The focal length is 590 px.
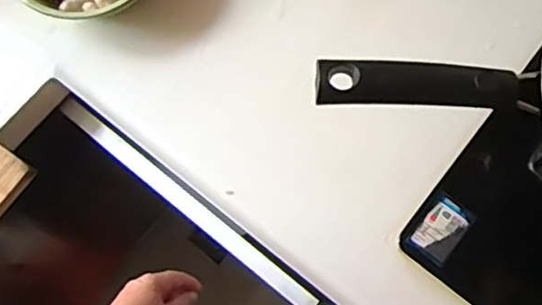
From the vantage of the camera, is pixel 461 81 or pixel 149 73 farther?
pixel 149 73

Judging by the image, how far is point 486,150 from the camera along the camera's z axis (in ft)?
2.484

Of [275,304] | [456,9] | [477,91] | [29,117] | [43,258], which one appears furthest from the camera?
[275,304]

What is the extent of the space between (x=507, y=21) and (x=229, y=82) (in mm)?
335

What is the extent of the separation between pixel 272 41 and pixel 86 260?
2.781ft

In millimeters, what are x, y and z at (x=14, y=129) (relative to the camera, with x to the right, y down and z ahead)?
(-294, -28, 746)

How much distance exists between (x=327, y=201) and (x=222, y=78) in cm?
19.0

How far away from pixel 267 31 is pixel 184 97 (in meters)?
0.124

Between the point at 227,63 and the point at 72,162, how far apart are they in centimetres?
58.3

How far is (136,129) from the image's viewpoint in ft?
2.342

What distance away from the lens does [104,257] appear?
137.6cm

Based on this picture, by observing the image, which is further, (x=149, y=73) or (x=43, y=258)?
(x=43, y=258)

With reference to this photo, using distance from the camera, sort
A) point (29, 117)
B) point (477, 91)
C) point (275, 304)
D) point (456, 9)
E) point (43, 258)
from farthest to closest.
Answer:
point (275, 304) → point (43, 258) → point (29, 117) → point (456, 9) → point (477, 91)

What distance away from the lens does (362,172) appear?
0.697 metres

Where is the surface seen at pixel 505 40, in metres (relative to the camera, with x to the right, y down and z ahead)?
(0.271, -0.130, 0.647)

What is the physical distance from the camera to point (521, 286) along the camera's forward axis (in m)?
0.636

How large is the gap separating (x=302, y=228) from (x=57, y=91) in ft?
1.104

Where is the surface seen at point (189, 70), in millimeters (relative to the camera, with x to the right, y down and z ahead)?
(-91, -97, 711)

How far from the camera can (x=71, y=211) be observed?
1.255m

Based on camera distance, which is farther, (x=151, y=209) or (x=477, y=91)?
(x=151, y=209)

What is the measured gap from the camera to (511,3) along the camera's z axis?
662mm

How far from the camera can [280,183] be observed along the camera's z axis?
703mm

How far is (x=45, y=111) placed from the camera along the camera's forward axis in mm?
761
